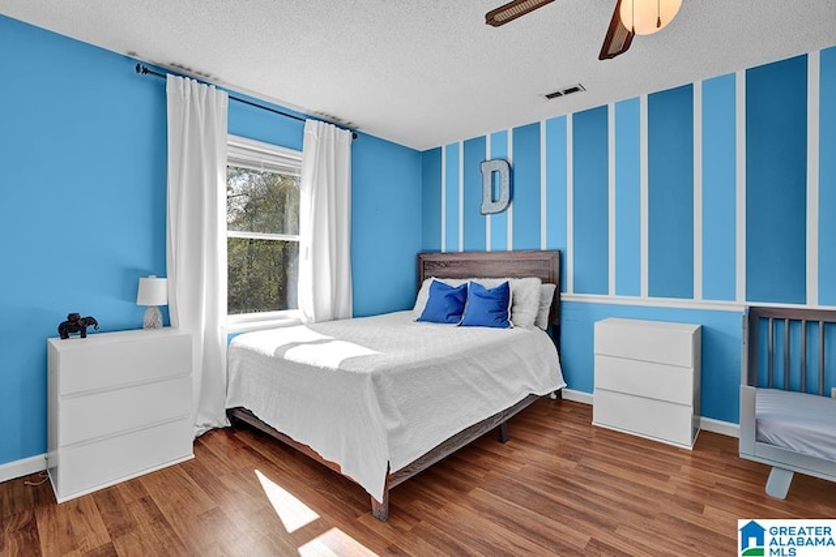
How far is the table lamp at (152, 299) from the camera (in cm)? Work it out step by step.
Edge pixels: (152, 275), (152, 329)
Real size ≈ 32.8 cm
Size in the image = 329 - 275 = 54 px
Focal length ≈ 400 px
Distance from the camera = focal length × real size / size in the image = 400 × 32.8 / 54 = 243.0 cm
